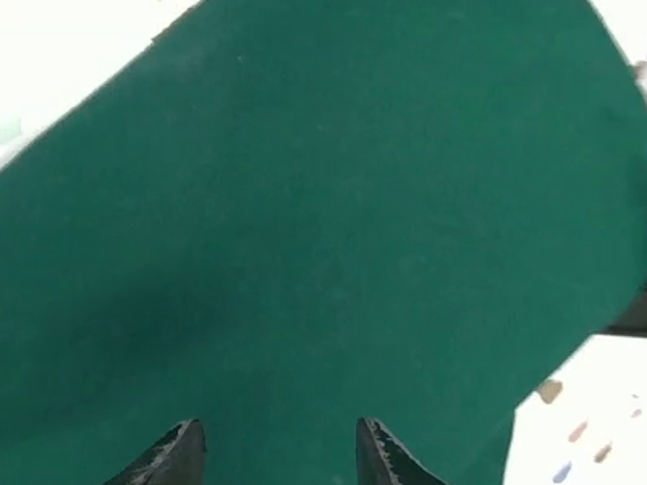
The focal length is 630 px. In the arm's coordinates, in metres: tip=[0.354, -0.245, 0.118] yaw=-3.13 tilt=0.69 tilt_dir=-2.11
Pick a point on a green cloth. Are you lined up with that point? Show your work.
Green cloth: at (376, 185)
Going straight down, the gripper lands at: (208, 348)
Error right in the picture ≈ 0.056 m
Error up in the picture ≈ 0.052 m
Picture right, in the arm's axes = (cos(yaw), sin(yaw)) = (cos(-3.13), sin(-3.13)) = (-1.000, -0.012)
Picture up, in the arm's axes = (-sin(yaw), cos(yaw)) = (0.012, -1.000)
Move = error right × picture right + error up × picture up = 0.056 × (-1.000, -0.012) + 0.052 × (0.012, -1.000) = (-0.055, -0.053) m
Goal = tip + move = (0.354, -0.245) + (-0.055, -0.053) = (0.299, -0.298) m
Distance to move = √((-0.055)² + (-0.053)²) = 0.076 m
Lined up (within 0.02 m)? 0.076 ≥ 0.02, so no
